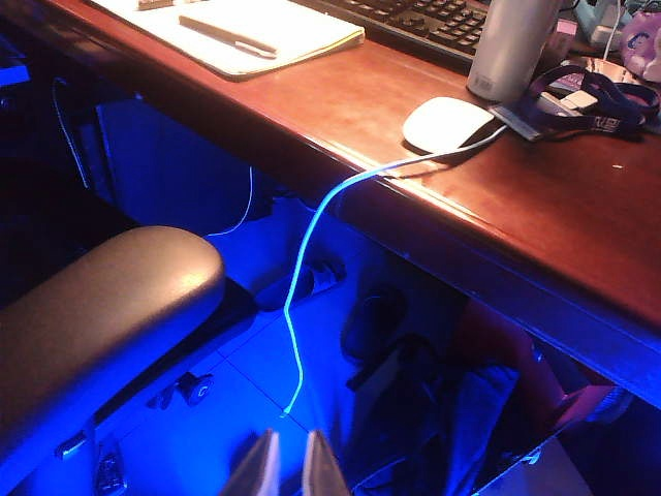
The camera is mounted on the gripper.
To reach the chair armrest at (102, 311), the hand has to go left.
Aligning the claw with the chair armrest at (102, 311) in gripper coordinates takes 14.5 centimeters left and 10.3 centimeters down.
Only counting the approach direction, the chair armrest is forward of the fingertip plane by 18.1 centimeters.
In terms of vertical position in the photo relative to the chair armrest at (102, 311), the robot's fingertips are further down.
